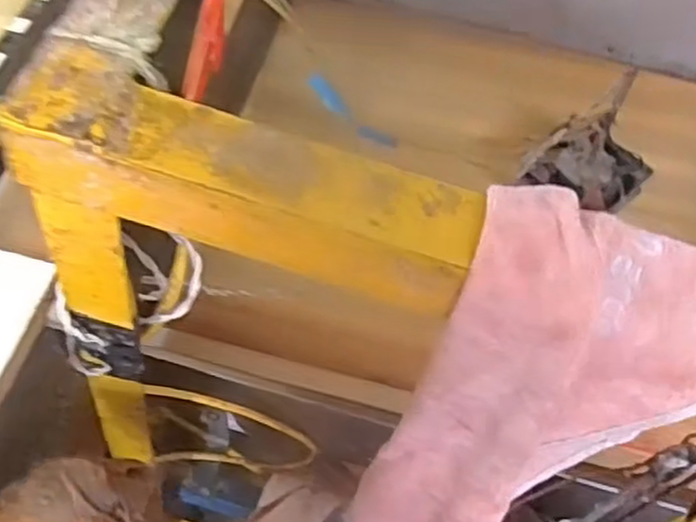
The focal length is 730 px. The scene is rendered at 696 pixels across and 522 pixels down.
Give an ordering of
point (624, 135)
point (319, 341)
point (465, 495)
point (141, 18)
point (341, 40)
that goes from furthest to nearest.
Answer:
point (624, 135) → point (341, 40) → point (319, 341) → point (465, 495) → point (141, 18)

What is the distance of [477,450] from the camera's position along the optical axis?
37.9cm

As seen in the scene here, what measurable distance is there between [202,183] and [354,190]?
0.195ft

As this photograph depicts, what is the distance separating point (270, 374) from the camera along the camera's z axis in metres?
0.810

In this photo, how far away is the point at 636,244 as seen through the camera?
29.7cm

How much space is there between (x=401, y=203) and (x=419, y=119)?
0.774 metres

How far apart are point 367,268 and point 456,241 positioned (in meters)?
0.039

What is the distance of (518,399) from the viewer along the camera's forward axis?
13.15 inches

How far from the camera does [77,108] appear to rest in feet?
0.931

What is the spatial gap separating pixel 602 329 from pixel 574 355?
0.017 m

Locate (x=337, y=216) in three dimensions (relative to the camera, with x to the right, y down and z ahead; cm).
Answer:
(-0.4, -1.7, 28.7)

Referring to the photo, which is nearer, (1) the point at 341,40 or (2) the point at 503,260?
(2) the point at 503,260

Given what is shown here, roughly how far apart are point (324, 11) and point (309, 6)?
22 mm

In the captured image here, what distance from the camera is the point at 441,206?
0.971 ft

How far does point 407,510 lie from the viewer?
0.472m

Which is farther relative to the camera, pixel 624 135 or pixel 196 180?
pixel 624 135

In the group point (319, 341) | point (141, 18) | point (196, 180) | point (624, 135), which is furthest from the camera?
point (624, 135)

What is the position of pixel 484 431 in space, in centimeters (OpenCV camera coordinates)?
(6.6, 8.3, 36.3)

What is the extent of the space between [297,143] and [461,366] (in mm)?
120

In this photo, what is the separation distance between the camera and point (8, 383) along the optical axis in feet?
1.232

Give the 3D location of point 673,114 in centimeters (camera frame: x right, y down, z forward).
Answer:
(50.2, -22.6, 117.6)

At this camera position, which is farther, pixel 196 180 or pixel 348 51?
pixel 348 51

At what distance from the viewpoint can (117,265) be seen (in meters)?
0.353
